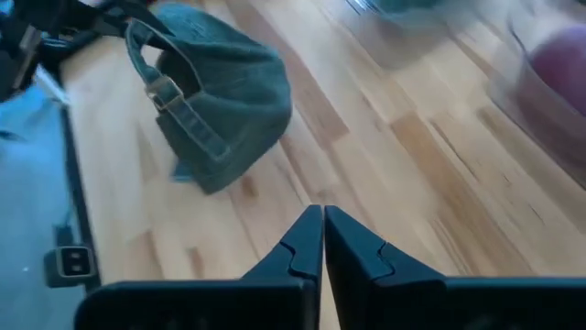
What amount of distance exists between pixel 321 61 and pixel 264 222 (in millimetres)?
246

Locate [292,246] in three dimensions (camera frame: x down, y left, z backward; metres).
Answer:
(0.019, 0.001, -0.072)

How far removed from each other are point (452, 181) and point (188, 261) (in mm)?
349

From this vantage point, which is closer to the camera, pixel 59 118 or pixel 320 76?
pixel 320 76

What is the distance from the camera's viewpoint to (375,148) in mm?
378

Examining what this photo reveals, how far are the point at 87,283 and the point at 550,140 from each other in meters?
0.610

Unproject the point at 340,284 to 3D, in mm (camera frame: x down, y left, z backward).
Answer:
(33, -12, -83)

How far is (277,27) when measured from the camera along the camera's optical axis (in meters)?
0.481

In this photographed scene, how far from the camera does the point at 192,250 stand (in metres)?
0.400

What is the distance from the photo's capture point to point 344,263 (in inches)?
3.03

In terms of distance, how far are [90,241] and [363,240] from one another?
50.3 cm

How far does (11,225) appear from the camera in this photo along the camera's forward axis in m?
1.603

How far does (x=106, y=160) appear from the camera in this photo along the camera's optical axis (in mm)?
488

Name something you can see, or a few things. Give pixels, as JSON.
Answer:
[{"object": "hat", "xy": [220, 100]}]

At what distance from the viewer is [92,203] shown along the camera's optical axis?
46.8 cm

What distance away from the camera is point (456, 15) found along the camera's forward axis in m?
0.404

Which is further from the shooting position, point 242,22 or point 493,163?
point 242,22

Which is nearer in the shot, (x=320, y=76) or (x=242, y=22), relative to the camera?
(x=320, y=76)
